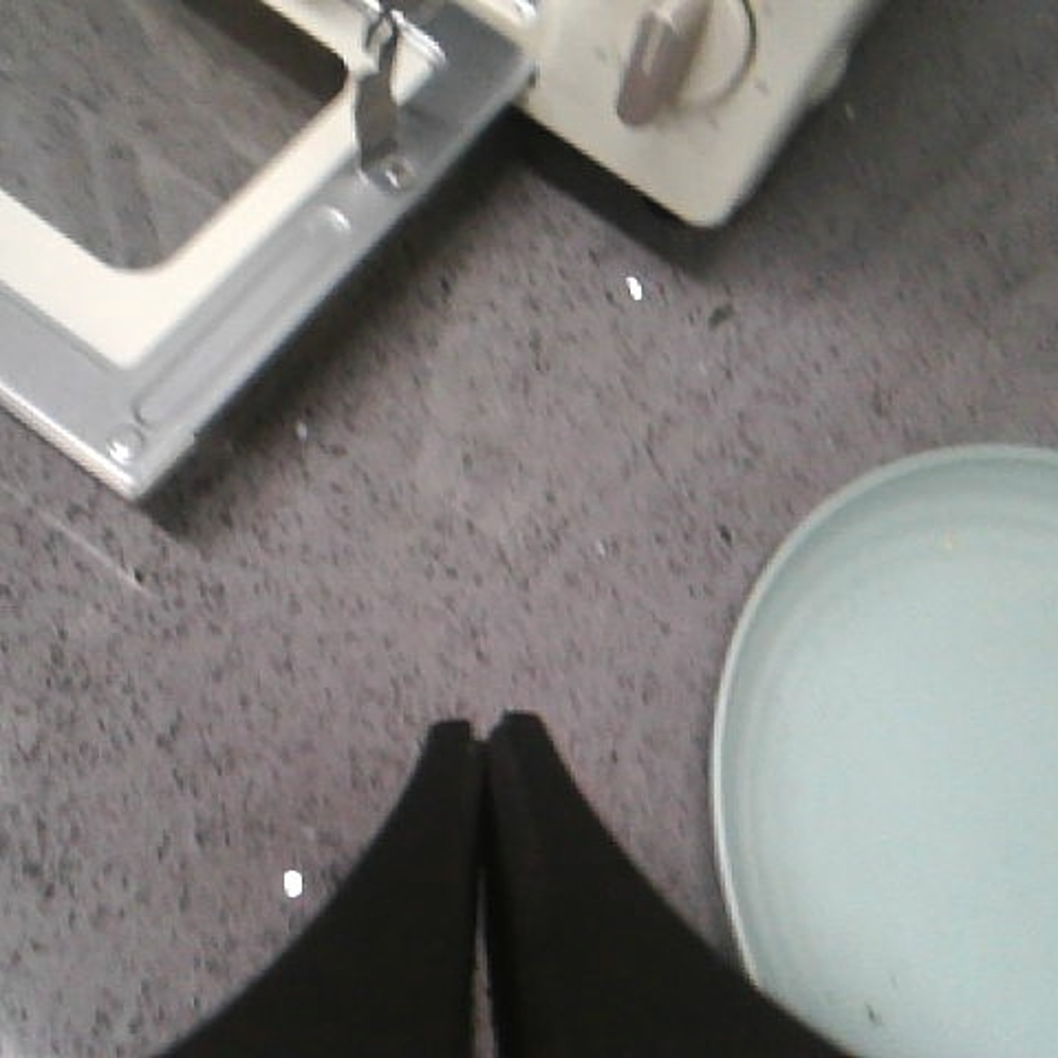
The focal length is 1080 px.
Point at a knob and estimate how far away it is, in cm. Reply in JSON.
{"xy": [671, 58], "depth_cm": 25.1}
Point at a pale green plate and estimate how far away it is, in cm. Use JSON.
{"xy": [979, 726], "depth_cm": 28.6}
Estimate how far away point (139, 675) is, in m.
0.249
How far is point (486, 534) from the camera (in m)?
0.282
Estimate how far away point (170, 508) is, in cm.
26.7
